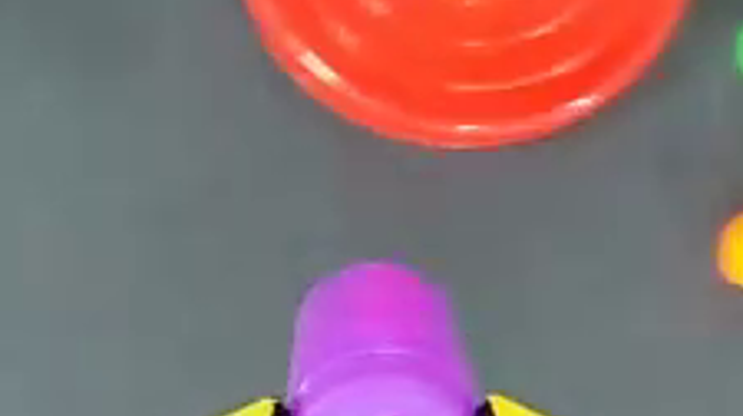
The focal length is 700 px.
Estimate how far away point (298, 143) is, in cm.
25.6
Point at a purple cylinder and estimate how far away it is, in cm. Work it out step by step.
Position in the image: (384, 384)
Opposite edges: (288, 401), (473, 401)
Size in pixels = 473 − 288 = 185 px
Real size ≈ 2.9 cm
Depth = focal length × real size / size in pixels = 700 × 2.9 / 185 = 11.0 cm
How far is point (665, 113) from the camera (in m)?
0.263
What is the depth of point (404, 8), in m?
0.231
